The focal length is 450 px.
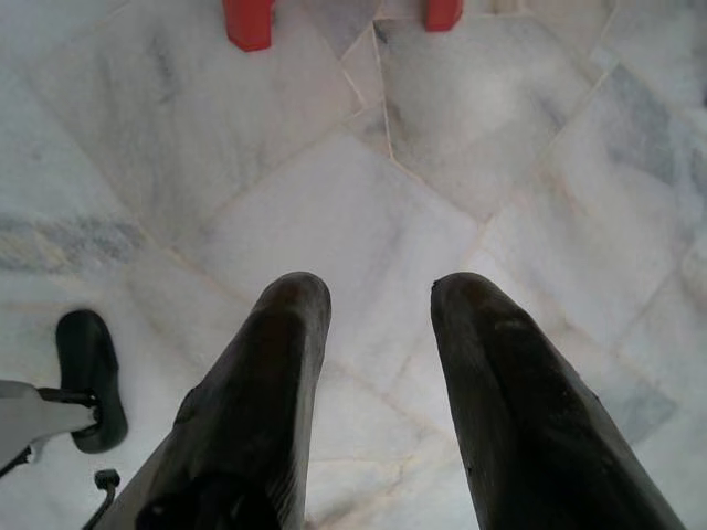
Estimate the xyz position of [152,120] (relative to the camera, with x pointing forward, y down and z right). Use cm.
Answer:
(63.3, -20.2, -28.0)

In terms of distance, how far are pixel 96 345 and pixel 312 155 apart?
0.396 m

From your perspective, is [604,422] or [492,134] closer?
[604,422]

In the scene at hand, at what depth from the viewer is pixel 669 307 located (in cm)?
69.9

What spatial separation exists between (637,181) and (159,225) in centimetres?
72.4

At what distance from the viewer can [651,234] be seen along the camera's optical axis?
0.694 meters

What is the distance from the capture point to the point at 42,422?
479 mm

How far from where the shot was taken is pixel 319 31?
651 millimetres

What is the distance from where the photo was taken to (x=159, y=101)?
2.081 ft

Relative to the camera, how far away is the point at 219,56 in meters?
0.640

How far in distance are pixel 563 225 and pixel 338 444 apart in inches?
18.57

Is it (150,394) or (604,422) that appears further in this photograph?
(150,394)

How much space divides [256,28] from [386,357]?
0.487 meters

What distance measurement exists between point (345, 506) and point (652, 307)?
0.561 meters

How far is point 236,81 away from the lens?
0.642m

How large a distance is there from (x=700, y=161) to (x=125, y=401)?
0.942m

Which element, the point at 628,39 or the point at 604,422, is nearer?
the point at 604,422

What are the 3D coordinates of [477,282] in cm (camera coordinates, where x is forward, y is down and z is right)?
(9.2, 0.4, 2.6)

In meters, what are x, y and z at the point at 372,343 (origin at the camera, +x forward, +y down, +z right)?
(0.658, 0.118, 0.032)

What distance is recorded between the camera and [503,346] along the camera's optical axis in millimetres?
68

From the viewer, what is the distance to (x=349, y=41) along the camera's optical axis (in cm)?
65.5
